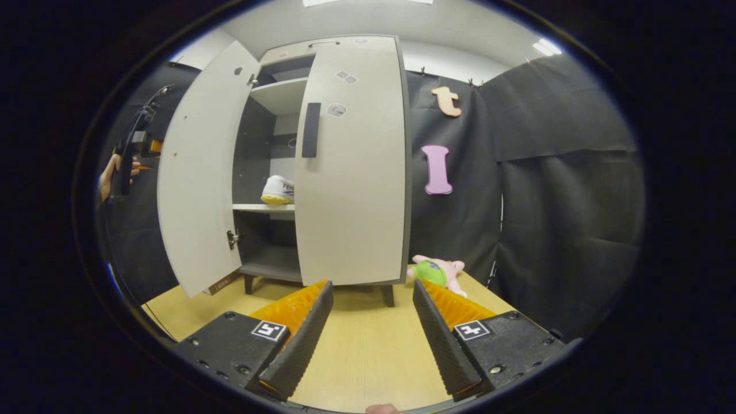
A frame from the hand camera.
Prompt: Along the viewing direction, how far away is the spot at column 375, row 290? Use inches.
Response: 24.0

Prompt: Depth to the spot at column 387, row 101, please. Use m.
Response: 0.390

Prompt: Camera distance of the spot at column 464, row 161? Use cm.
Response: 93.2

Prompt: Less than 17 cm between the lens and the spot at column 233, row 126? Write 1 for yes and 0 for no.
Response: 0

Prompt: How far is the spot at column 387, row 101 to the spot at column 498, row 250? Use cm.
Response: 117.2

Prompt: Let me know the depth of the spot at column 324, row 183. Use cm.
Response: 40.2

